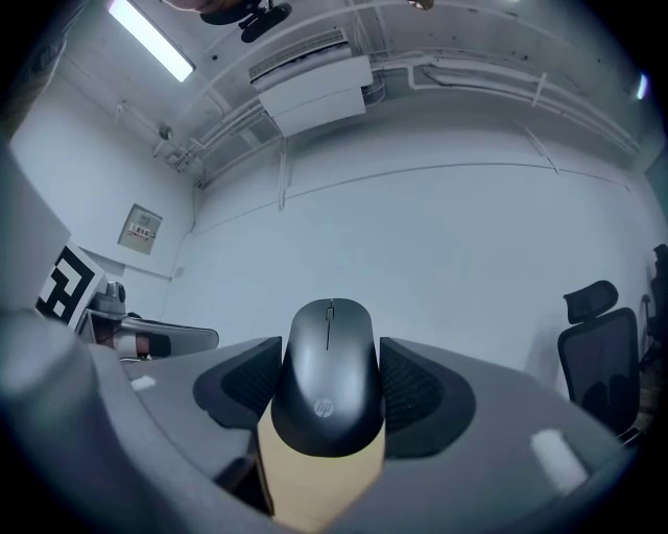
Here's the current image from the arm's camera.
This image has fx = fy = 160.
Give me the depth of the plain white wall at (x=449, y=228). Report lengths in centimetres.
Maybe 83.2 centimeters.
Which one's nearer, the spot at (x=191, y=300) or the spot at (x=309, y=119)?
The spot at (x=309, y=119), it seems.
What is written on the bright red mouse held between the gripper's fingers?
The mouse is black rather than bright red, and it has an HP logo on it.
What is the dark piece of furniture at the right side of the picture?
An office chair with a headrest
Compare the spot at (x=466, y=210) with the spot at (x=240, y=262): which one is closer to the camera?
The spot at (x=466, y=210), I think.
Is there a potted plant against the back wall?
No, there is no potted plant against the back wall.
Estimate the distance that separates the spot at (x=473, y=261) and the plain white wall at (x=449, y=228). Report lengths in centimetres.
roughly 24.1 centimeters
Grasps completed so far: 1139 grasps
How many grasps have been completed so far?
1139 grasps
